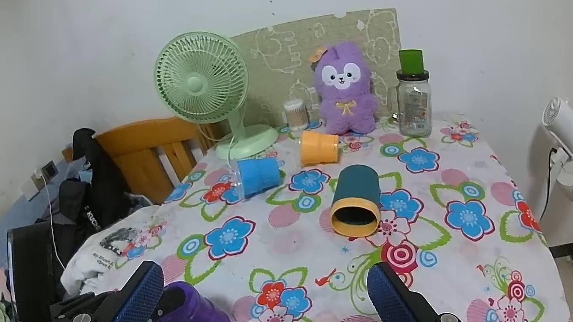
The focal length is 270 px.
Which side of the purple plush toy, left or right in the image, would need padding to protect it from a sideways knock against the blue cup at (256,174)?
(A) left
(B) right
(A) left

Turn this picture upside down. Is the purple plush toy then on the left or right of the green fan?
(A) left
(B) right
(A) left

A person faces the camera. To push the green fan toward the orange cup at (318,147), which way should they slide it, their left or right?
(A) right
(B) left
(B) left

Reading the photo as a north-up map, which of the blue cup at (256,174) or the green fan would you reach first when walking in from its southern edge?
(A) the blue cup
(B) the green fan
(A) the blue cup

